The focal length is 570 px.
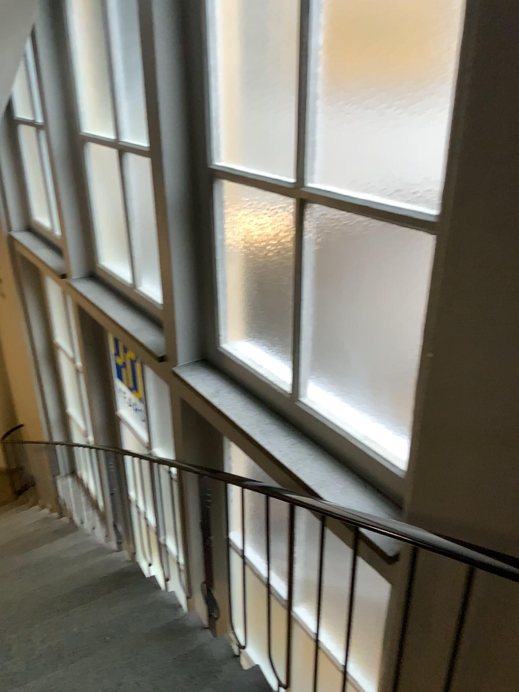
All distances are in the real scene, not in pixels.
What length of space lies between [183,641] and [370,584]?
3.31ft

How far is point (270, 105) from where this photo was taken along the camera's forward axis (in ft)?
8.11

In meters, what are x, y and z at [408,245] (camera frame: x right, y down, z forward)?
(0.45, -0.27, 1.70)

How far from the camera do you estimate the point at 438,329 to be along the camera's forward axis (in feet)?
4.53

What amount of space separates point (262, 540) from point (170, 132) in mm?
2138

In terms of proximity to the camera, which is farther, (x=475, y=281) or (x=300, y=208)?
(x=300, y=208)

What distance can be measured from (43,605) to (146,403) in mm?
1409

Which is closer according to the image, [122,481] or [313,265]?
[313,265]

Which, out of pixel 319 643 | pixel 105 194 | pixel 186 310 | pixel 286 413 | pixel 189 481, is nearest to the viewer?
pixel 319 643

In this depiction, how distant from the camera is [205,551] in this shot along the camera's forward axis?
131 inches

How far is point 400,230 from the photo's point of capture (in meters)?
1.72

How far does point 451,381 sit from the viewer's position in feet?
4.52

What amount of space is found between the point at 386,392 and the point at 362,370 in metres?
0.12

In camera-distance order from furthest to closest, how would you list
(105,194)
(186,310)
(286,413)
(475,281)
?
(105,194) → (186,310) → (286,413) → (475,281)

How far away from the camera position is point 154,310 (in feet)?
11.7

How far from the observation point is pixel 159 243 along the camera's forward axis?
9.13 ft

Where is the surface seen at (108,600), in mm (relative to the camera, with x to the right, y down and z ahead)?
(-871, 1517, 3324)

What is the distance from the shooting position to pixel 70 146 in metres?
3.83

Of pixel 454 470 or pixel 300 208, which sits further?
pixel 300 208

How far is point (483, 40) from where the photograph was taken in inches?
44.1

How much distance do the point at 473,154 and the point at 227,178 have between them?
141cm

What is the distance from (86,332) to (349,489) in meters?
3.08

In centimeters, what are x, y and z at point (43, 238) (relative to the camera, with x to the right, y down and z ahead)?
(-173, -81, 461)
